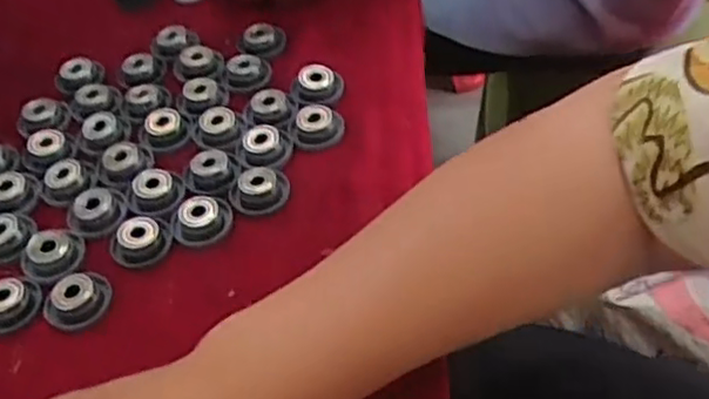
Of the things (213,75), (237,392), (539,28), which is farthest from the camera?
(539,28)

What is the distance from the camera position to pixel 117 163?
0.449 m

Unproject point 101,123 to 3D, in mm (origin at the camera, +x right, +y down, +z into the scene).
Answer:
(-157, -47, 470)

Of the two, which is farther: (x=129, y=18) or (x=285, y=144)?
(x=129, y=18)

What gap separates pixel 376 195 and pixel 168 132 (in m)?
0.141

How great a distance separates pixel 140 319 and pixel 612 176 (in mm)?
239

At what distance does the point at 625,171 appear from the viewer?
11.84 inches

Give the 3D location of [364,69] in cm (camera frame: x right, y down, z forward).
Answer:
(0.7, -8.5, 49.3)

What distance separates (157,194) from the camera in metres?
0.434

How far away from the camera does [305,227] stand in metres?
0.420

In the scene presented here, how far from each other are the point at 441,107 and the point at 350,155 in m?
1.144

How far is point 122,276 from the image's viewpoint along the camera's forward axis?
40.1 cm

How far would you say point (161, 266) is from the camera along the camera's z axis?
0.405 meters

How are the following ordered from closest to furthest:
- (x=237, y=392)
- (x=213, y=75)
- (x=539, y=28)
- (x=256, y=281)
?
(x=237, y=392), (x=256, y=281), (x=213, y=75), (x=539, y=28)

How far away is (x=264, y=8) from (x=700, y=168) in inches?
13.54

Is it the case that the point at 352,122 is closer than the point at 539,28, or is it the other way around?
the point at 352,122

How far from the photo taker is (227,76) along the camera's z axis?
50.0 centimetres

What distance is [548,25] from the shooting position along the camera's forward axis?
0.773 m

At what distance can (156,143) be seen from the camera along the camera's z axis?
0.469 metres

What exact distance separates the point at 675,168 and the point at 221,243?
0.771 ft

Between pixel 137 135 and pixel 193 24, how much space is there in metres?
0.130

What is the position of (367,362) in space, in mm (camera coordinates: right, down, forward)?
(5, 63, 291)
